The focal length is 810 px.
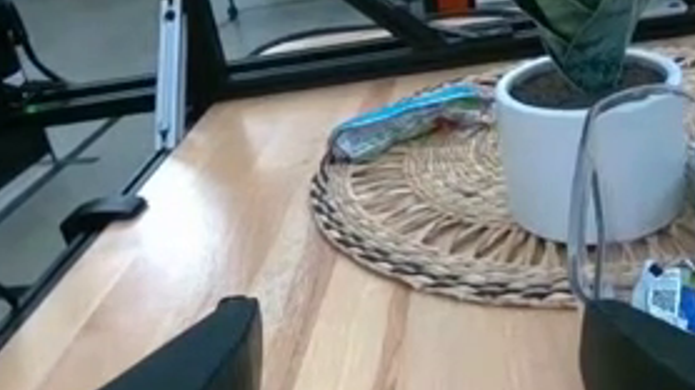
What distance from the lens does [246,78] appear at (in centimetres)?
79.4

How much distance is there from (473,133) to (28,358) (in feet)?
1.096

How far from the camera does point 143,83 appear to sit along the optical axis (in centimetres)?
83.8

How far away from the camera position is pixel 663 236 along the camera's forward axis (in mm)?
420

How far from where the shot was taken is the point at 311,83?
30.94 inches

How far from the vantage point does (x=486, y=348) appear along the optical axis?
37.2 centimetres

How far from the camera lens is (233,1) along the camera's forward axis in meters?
5.106

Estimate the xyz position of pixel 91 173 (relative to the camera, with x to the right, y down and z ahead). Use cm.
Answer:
(-101.2, -8.4, 317.3)

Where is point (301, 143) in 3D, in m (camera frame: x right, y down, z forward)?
(-0.038, -0.042, 0.660)

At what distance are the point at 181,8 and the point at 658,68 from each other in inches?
18.51

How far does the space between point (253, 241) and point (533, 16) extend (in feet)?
0.751

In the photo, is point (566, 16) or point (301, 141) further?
point (301, 141)

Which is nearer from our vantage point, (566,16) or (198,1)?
(566,16)

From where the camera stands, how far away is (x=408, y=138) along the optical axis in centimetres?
60.4

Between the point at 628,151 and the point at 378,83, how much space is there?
1.256 ft

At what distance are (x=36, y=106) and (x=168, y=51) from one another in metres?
0.202

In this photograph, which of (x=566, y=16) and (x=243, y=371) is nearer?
(x=243, y=371)

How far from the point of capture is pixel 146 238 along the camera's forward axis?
55.6 cm

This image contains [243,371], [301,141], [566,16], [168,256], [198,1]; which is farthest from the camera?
[198,1]

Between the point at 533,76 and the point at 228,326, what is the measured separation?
378 millimetres

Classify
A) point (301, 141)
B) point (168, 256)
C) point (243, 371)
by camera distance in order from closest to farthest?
1. point (243, 371)
2. point (168, 256)
3. point (301, 141)

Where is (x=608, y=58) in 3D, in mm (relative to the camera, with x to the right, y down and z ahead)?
(131, -68, 405)

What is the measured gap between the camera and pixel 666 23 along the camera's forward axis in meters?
0.704
